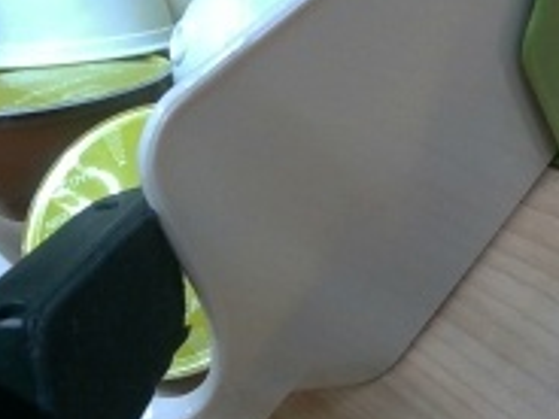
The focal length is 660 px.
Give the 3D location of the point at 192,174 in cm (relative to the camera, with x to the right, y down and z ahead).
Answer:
(-1.0, -0.4, 8.4)

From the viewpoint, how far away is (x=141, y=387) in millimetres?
84

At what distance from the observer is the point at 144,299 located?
0.085 m

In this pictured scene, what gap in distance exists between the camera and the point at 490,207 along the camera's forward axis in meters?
0.174

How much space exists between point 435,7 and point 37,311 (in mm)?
73

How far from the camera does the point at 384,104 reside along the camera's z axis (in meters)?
0.105

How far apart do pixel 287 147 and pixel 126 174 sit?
0.183ft

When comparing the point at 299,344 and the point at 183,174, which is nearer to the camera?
the point at 183,174

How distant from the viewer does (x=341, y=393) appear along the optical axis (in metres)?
0.174

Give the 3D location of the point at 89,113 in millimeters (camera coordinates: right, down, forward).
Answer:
(-42, -22, 156)

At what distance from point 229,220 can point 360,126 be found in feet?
0.085

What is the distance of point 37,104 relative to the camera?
0.150 meters

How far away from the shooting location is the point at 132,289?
0.082 metres

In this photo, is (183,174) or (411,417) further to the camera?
(411,417)

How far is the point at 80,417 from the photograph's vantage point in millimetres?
74

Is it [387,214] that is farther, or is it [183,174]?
[387,214]

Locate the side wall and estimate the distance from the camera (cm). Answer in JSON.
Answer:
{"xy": [378, 177], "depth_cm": 11.8}

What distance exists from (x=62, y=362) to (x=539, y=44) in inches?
4.81
